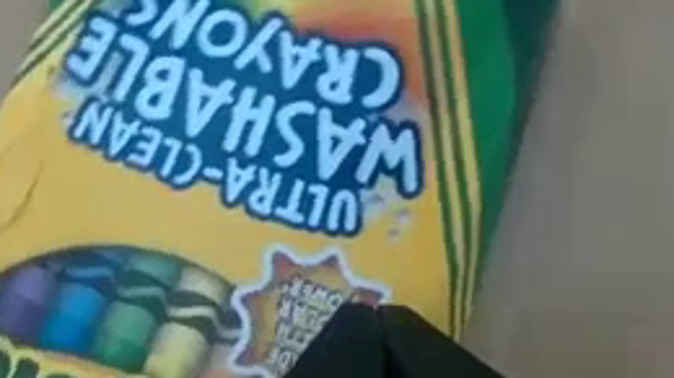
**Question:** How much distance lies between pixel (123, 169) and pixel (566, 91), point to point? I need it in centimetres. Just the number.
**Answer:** 7.6

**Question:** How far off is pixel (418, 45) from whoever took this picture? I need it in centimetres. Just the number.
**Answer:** 11.9

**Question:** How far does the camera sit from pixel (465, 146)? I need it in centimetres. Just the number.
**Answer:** 11.6

